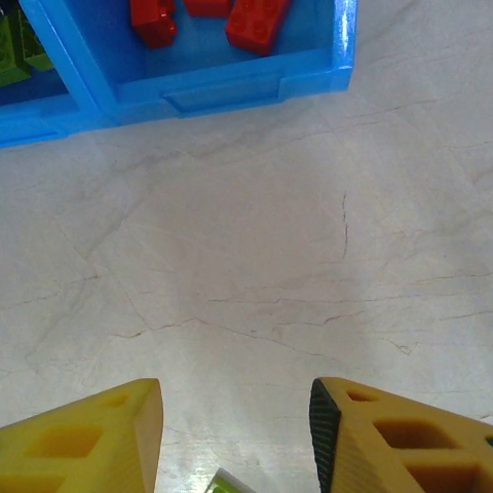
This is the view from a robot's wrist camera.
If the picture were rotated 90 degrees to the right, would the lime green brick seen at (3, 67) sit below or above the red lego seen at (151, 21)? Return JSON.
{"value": "above"}
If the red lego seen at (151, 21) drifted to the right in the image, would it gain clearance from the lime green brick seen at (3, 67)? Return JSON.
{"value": "yes"}
